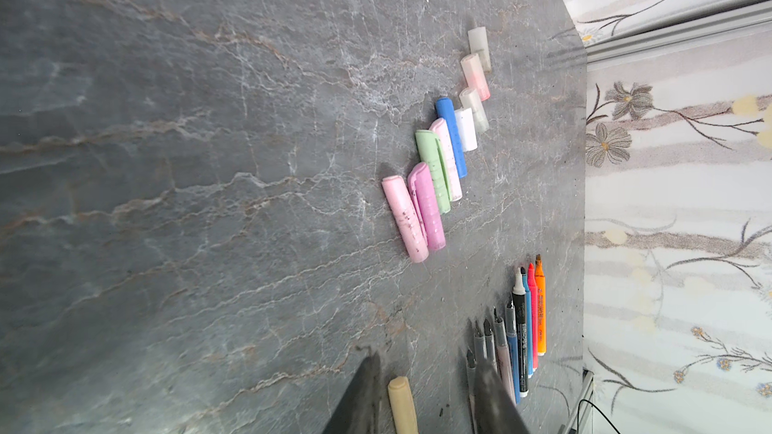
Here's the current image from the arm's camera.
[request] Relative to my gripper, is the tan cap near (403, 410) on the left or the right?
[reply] Left
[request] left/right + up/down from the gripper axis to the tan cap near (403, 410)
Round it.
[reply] 0.01 meters left and 0.10 meters down
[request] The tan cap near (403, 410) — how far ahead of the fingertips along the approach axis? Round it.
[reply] 0.05 meters
